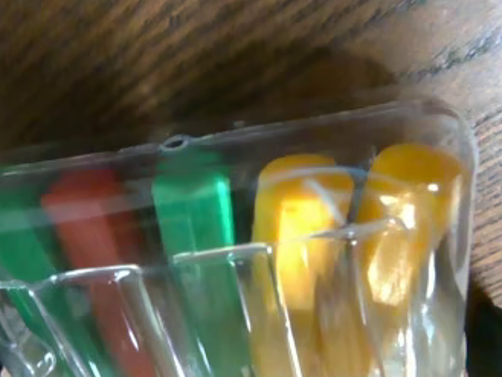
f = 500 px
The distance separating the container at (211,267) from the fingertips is 1.5 in.
